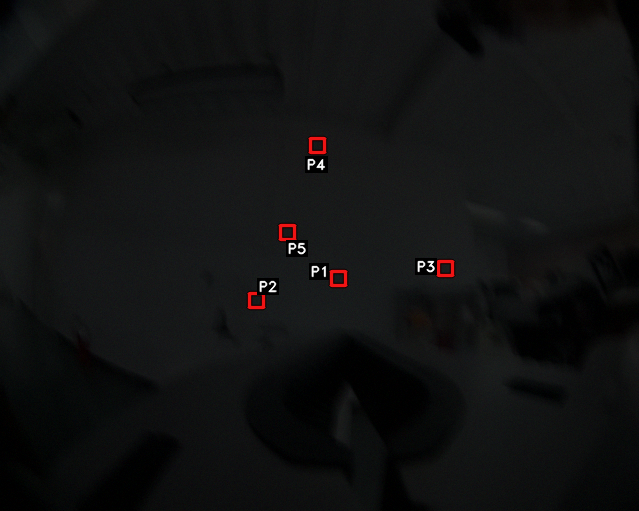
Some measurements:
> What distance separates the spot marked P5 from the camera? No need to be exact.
about 1.4 m
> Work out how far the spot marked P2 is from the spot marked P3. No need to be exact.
about 1.7 m
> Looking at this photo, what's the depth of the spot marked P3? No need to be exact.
about 1.5 m
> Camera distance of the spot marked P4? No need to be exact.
about 1.5 m
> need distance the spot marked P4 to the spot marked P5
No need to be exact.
about 0.9 m
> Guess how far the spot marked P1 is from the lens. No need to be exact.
about 1.4 m
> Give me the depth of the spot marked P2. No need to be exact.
about 1.3 m
